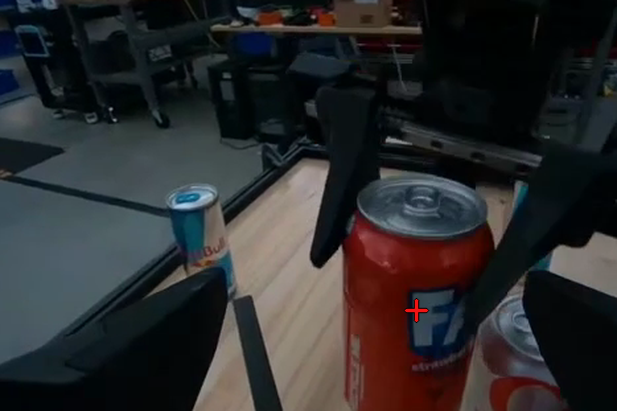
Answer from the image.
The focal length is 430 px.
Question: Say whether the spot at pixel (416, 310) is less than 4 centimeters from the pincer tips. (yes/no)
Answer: no

